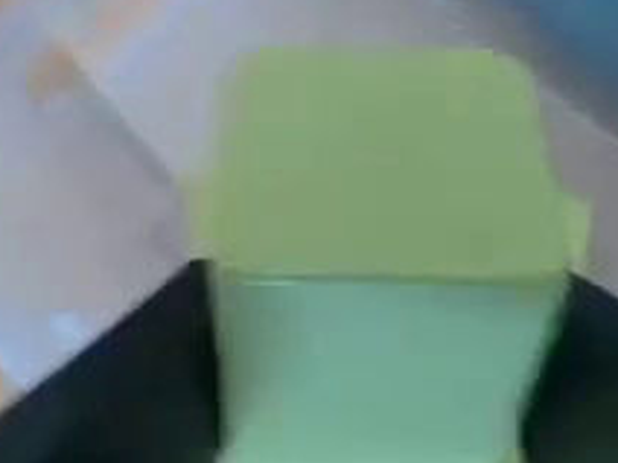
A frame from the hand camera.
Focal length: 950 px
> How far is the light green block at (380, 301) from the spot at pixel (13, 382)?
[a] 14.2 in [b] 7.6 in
b
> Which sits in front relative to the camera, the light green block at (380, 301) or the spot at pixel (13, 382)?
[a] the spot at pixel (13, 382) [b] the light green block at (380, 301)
b
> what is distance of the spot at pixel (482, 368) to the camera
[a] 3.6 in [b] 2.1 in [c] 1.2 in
a
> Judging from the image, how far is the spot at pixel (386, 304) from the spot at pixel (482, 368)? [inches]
0.5 in
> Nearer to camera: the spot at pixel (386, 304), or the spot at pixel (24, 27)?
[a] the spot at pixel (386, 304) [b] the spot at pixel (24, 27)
a
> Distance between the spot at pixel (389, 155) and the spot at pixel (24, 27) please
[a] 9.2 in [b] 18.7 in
a
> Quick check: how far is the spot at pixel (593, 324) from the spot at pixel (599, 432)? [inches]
0.4 in
